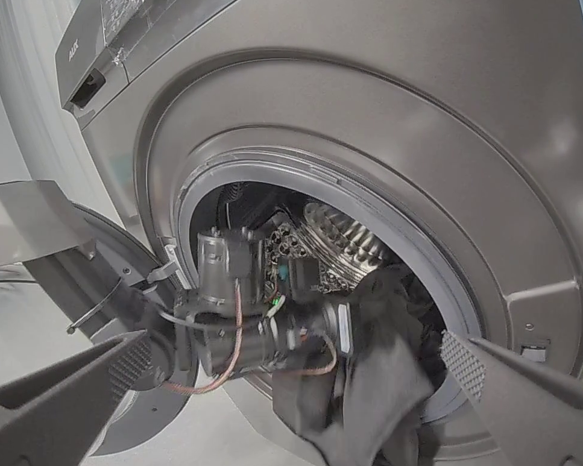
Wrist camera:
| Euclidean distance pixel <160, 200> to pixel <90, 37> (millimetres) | 193 |
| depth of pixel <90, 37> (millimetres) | 237 |
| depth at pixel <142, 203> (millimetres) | 364 |
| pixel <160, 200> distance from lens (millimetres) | 344 |
